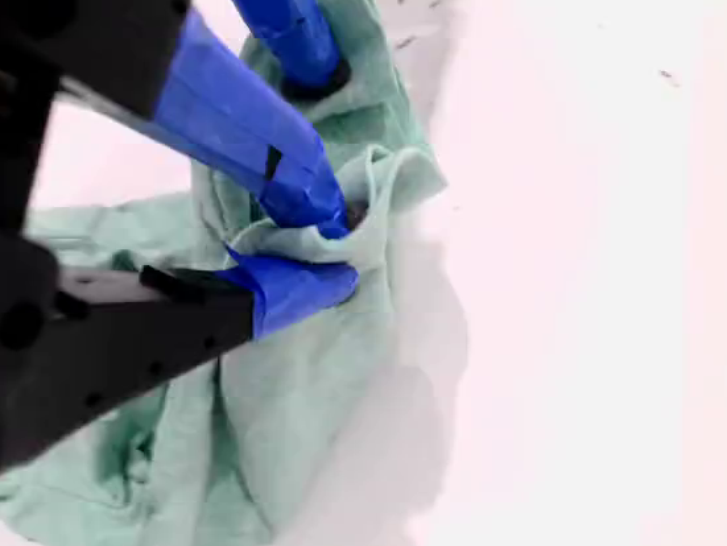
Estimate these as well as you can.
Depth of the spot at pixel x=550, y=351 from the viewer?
about 194 mm

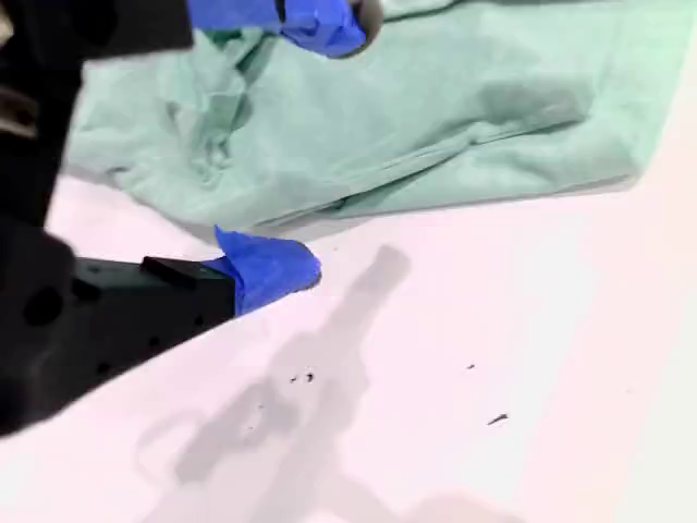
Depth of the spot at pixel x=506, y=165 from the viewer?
about 186 mm

